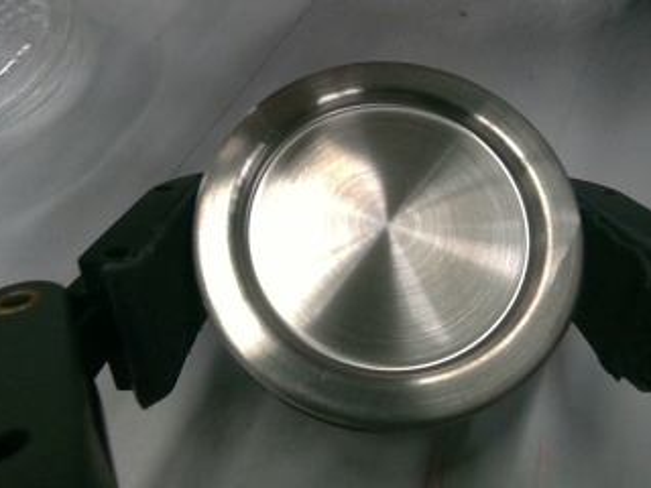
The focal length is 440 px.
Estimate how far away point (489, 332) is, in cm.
7.5
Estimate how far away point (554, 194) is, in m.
0.082
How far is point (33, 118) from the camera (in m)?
0.131
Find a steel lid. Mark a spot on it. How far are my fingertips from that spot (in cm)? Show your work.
Where the fingertips would meet: pixel (371, 225), depth ≈ 10.8 cm
Steel lid: pixel (389, 218), depth ≈ 8.0 cm
Forward = object depth - fingertip depth = 8.0 - 10.8 = -2.8 cm
Right of the fingertips ≈ 0.2 cm
Down from the fingertips ≈ 0.0 cm
Straight-line distance = sqrt(forward^2 + right^2 + down^2) = sqrt((-2.8)^2 + 0.2^2 + 0.0^2) = 2.8 cm
